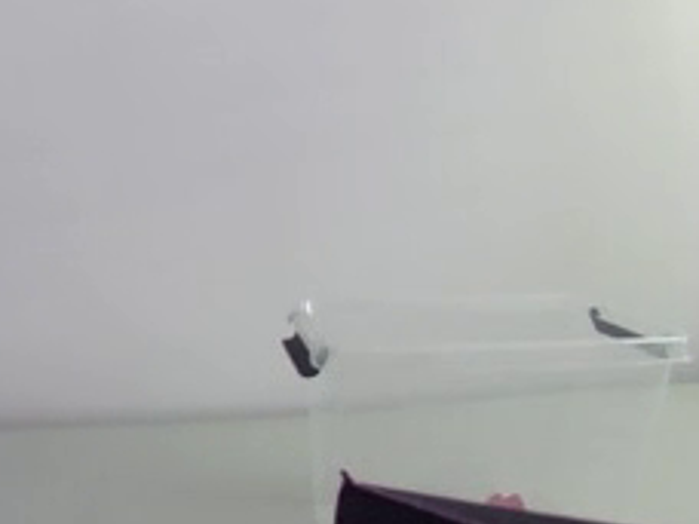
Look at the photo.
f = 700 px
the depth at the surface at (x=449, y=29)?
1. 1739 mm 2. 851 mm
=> 2. 851 mm
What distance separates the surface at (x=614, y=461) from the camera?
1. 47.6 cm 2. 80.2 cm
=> 1. 47.6 cm
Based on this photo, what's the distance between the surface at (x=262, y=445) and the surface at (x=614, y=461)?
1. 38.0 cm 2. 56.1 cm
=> 1. 38.0 cm
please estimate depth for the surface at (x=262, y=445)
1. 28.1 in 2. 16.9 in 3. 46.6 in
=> 1. 28.1 in
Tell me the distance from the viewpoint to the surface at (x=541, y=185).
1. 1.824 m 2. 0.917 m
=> 2. 0.917 m
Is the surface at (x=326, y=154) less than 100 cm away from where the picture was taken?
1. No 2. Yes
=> 2. Yes
